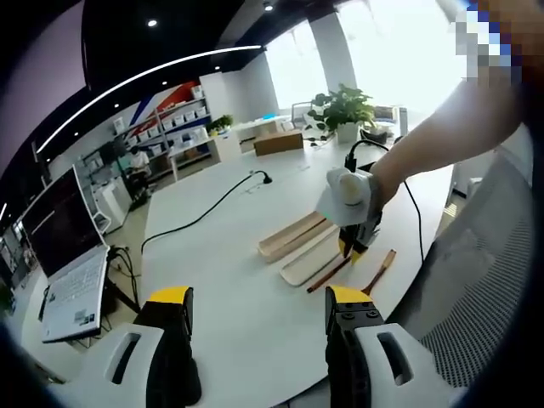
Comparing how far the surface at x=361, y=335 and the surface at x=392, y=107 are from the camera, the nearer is the surface at x=361, y=335.
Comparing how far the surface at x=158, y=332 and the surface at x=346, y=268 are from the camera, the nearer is the surface at x=158, y=332.
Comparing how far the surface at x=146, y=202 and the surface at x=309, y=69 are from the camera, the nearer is the surface at x=309, y=69.
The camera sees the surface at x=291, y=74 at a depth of 3.2 m.
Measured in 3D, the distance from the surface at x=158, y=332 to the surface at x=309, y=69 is 3.9 m.
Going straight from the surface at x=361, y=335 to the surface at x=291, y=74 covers 4.3 m.
